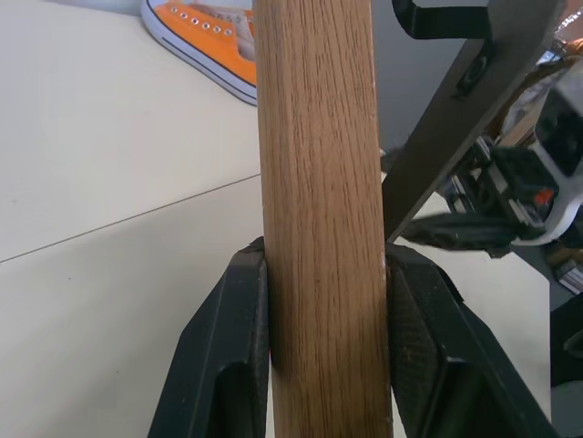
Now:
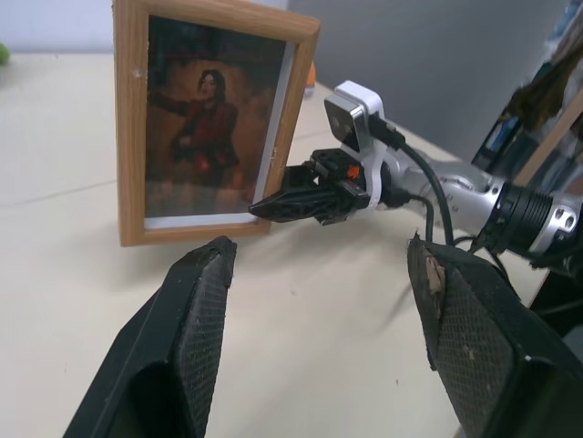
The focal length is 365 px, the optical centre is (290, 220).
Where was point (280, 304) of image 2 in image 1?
out of view
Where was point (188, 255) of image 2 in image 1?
on the gripper
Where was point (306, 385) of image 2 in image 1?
out of view
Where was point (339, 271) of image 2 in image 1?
hidden
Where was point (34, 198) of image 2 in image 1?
out of view
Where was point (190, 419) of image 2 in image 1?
on the gripper
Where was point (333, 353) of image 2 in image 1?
out of view
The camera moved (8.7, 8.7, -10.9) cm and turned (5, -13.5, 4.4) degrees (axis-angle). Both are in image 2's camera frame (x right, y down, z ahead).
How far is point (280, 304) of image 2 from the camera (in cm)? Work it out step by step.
Match in image 1: out of view, so can't triangulate
Depth ≈ 30.6 cm
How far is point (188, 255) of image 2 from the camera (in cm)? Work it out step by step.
Match in image 1: it moves with the camera, so can't triangulate
Depth ≈ 9.0 cm
